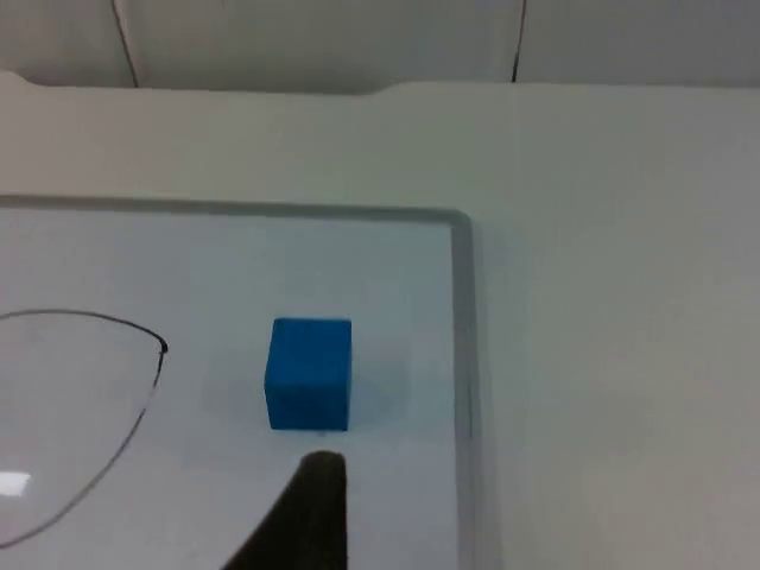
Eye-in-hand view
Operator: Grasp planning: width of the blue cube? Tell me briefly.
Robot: In reality, the blue cube is 50 millimeters wide.
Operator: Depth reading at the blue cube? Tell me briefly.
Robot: The camera sees the blue cube at a depth of 423 millimeters.
